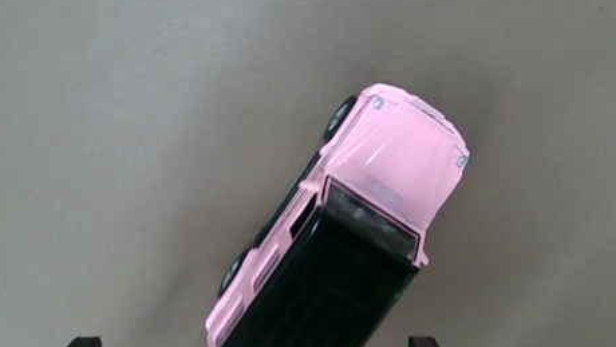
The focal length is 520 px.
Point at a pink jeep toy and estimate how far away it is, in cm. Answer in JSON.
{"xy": [334, 259], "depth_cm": 16.9}
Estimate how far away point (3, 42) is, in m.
0.198
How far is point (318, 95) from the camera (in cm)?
20.9
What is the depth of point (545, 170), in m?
0.220
